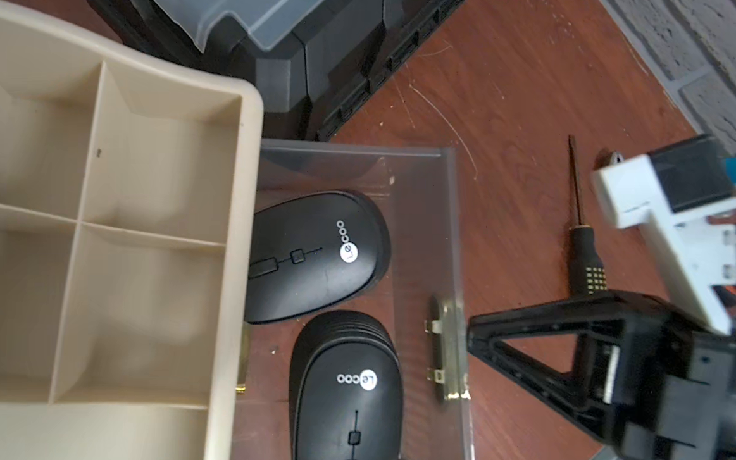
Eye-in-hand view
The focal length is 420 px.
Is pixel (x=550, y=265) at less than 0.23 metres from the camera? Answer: no
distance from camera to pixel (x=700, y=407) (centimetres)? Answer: 22.5
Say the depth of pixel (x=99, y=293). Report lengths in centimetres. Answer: 14.8
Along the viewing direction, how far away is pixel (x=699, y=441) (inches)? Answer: 8.9
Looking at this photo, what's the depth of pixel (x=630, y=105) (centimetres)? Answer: 55.7
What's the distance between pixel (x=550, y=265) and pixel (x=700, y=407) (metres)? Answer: 0.274
